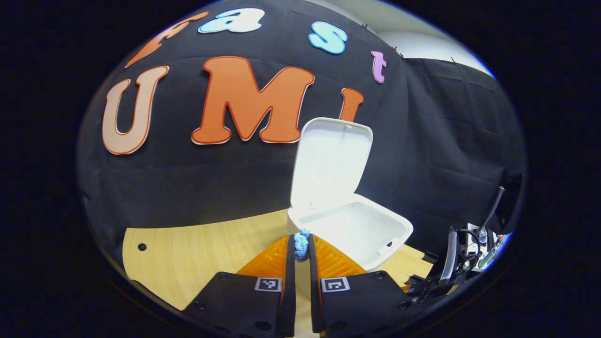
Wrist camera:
Measured from the camera, the spot at (250, 274) is 6.8 cm away.
The distance from the camera to the spot at (247, 75) is 31.9 cm.
Relative to the camera, the spot at (305, 221) sits at a depth of 28.5 cm.
The camera depth at the spot at (190, 168) is 34.6 cm.
In this image, the depth of the spot at (271, 92) is roughly 38.6 cm.
The 3D distance between the spot at (247, 75) and the spot at (305, 221) comes to 44.8 cm.
